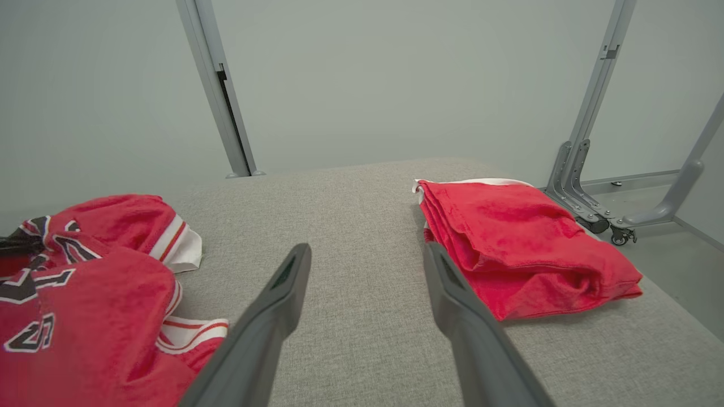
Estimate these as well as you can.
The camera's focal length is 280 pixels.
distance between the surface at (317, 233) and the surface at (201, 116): 61cm
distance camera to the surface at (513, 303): 19cm
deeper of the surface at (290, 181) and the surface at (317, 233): The surface at (290, 181)
